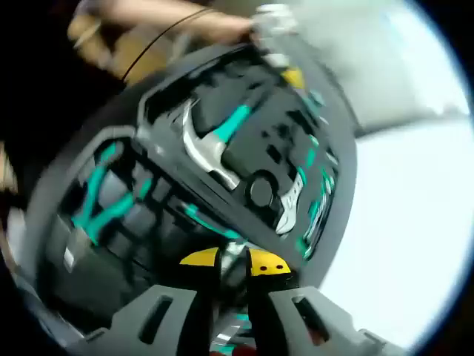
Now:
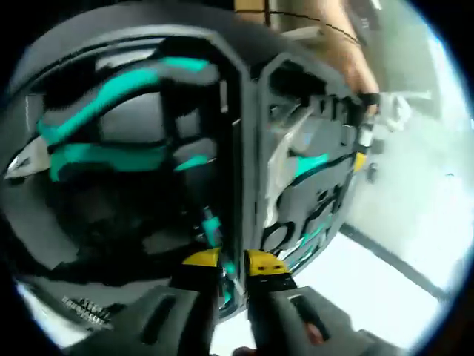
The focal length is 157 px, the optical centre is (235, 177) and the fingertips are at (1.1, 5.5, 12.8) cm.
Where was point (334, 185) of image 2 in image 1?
[283, 115]
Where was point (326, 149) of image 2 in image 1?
[233, 106]
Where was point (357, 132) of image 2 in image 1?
[264, 64]
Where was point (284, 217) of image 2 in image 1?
[244, 172]
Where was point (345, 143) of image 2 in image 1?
[256, 83]
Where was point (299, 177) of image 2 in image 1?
[230, 140]
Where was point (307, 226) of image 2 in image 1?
[292, 161]
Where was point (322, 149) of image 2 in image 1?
[228, 109]
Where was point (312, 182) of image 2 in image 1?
[247, 133]
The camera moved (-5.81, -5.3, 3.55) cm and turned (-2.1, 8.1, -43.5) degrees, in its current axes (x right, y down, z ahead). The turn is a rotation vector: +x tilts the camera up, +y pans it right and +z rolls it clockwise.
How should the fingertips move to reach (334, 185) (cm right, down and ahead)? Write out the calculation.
Same point in image 1: (283, 115)
Lens distortion: too large to triangulate
Depth: about 21.5 cm
Right of the camera: about 15.8 cm
Down from the camera: about 1.2 cm
From the fingertips = (right, down, depth) - fingertips = (15.8, 1.2, 21.5) - (1.1, 5.5, 12.8) = (14.7, -4.3, 8.7) cm
Between the fingers? no
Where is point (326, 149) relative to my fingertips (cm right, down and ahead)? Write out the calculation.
Same point in image 1: (233, 106)
Lens distortion: too large to triangulate
Depth: about 15.5 cm
Right of the camera: about 10.3 cm
Down from the camera: about -3.2 cm
From the fingertips = (right, down, depth) - fingertips = (10.3, -3.2, 15.5) - (1.1, 5.5, 12.8) = (9.2, -8.7, 2.7) cm
Between the fingers? no
